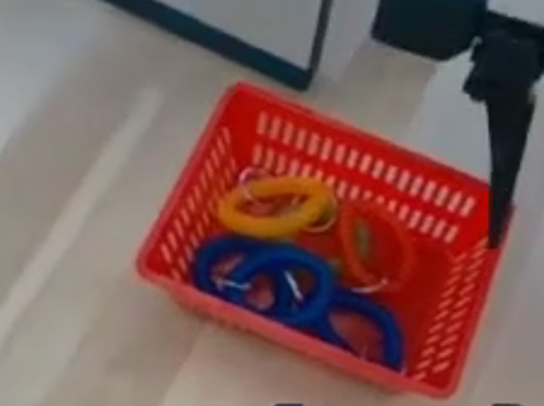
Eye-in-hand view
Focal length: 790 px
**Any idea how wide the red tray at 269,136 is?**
15.6 cm

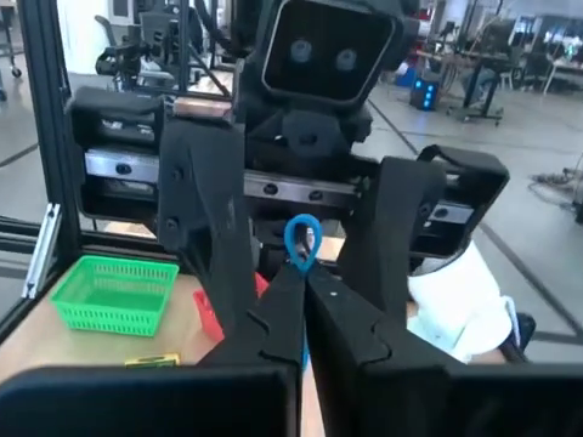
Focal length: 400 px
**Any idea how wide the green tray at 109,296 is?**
15.5 cm

